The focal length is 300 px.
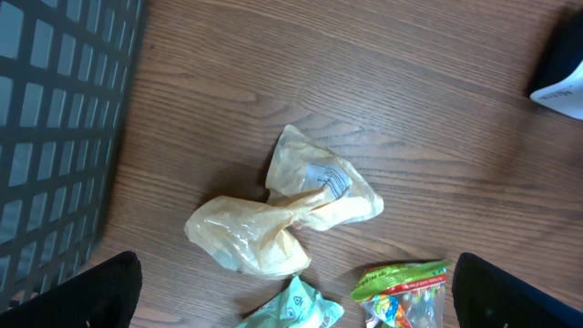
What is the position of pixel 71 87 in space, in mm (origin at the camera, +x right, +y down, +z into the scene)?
(-160, -56, 212)

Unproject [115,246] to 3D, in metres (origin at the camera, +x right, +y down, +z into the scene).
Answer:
(-0.211, 0.097, 0.349)

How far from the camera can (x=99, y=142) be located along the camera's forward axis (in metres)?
0.281

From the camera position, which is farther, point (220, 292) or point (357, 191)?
point (220, 292)

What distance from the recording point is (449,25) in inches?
13.71

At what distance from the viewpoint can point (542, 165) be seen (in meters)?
0.368

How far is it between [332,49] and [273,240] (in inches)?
8.90

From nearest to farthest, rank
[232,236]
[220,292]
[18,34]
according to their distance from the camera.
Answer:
[18,34], [232,236], [220,292]

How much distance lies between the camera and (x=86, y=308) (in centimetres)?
6.8

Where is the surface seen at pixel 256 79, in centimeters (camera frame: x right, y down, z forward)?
(-4.2, -9.9, 34.2)

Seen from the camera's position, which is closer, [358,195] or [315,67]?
[358,195]

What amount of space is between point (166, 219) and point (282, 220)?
5.78 inches

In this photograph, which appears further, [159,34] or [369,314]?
[369,314]

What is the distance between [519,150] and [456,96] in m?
0.107

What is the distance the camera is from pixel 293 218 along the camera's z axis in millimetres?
304

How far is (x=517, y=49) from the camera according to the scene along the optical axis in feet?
1.164

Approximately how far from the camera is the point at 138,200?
346mm

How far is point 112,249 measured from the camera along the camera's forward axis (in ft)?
1.145

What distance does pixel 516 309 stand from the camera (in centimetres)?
6.8

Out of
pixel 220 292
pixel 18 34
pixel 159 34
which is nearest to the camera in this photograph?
pixel 18 34

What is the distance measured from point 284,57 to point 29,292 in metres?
0.313

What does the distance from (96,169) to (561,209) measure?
1.791 ft

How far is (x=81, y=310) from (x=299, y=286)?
290mm
